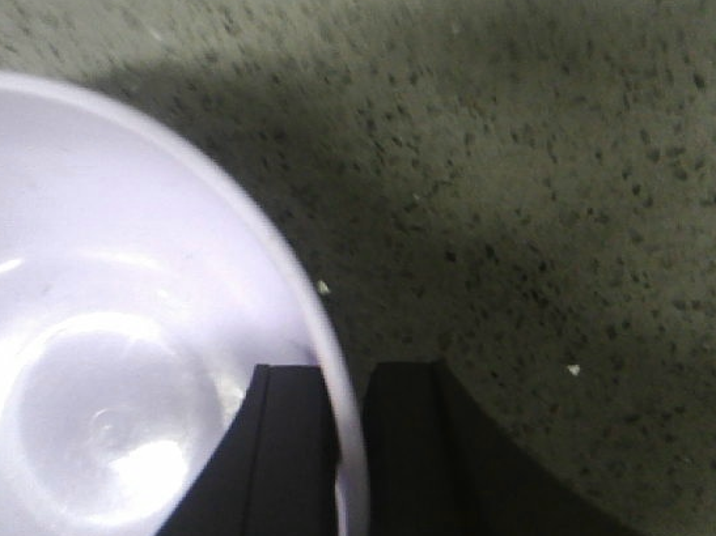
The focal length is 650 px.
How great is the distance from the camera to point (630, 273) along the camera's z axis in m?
0.15

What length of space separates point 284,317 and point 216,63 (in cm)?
6.6

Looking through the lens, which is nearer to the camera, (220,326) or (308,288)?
(308,288)

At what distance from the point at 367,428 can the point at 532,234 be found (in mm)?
71

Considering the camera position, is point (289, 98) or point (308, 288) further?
point (289, 98)

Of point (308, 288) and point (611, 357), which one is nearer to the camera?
point (308, 288)

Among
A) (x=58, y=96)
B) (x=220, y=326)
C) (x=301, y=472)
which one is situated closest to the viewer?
(x=301, y=472)

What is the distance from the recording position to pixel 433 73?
0.15 m

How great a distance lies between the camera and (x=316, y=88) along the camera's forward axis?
0.496 ft

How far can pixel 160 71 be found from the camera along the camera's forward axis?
0.15 m

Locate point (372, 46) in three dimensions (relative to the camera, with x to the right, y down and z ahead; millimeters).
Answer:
(3, -52, 150)

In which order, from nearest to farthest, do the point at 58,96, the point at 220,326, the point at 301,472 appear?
the point at 301,472
the point at 58,96
the point at 220,326

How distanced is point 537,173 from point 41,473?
0.14 metres

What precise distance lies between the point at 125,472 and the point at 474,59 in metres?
0.13

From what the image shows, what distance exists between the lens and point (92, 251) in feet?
0.48

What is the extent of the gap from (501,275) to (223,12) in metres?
0.09

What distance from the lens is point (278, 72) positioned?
0.15 metres

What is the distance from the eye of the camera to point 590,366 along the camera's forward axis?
0.486 ft

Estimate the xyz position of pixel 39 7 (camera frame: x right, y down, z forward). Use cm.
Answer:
(-7.7, -6.3, 15.5)

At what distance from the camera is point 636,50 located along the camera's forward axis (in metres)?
0.15

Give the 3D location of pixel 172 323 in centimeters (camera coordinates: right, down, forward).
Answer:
(-4.3, 1.3, 15.1)

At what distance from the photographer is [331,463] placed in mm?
90

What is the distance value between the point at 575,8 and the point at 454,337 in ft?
0.26
